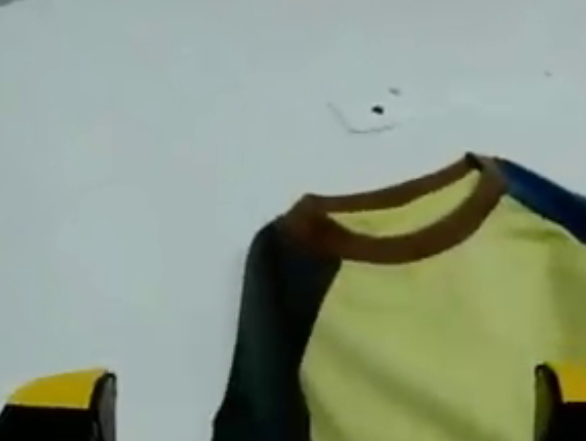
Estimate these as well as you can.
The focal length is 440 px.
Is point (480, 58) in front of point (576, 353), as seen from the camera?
no
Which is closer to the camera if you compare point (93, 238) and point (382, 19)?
point (93, 238)
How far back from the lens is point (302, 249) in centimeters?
23.4
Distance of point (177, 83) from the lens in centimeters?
36.9
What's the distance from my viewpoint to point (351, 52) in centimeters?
40.8
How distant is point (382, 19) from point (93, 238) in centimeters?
40.5
